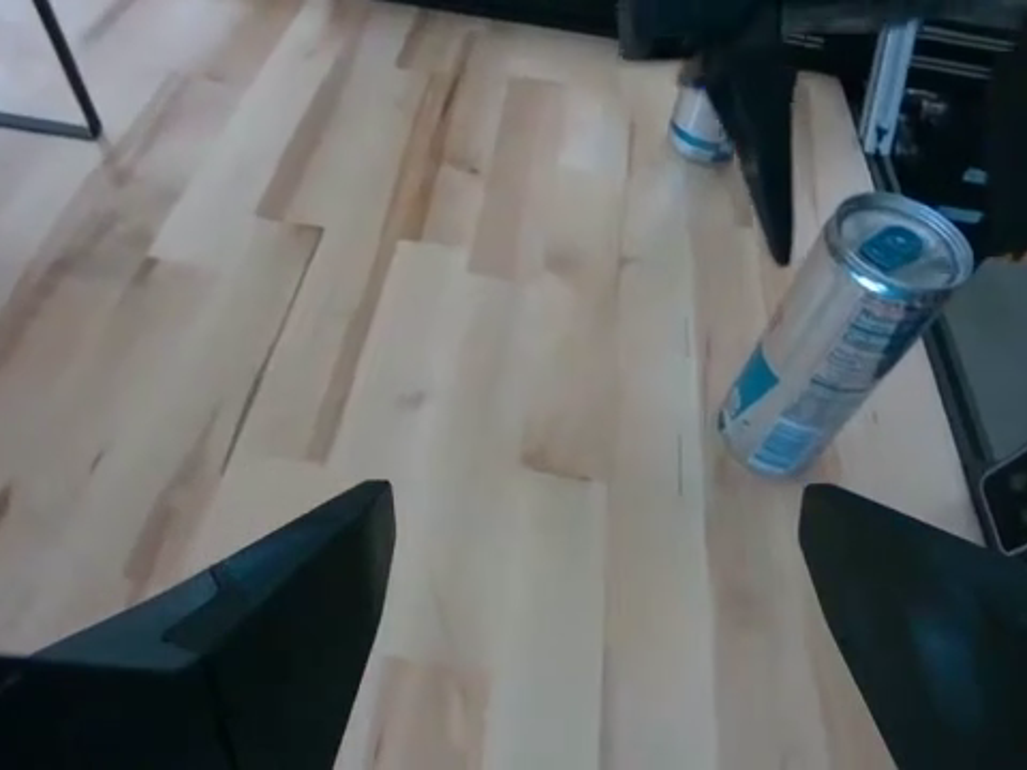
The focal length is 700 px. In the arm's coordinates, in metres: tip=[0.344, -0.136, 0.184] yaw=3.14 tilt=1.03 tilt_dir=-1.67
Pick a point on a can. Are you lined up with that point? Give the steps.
Can: pixel (884, 268)
Where the gripper would land if lowered vertically: (485, 757)
Offset right in the picture ≈ 0.124 m
Offset up in the picture ≈ 0.134 m
Picture right, in the arm's axes = (cos(yaw), sin(yaw)) = (cos(3.14), sin(3.14)) = (-1.000, 0.002)
Picture up, in the arm's axes = (-sin(yaw), cos(yaw)) = (-0.002, -1.000)
Move = offset right · picture right + offset up · picture up = 0.124 · (-1.000, 0.002) + 0.134 · (-0.002, -1.000) = (-0.124, -0.134) m
New position = tip + move = (0.344, -0.136) + (-0.124, -0.134) = (0.220, -0.270) m
Length of the move = √((-0.124)² + (-0.134)²) = 0.183 m
Lined up (within 0.02 m)? 0.183 ≥ 0.02, so no
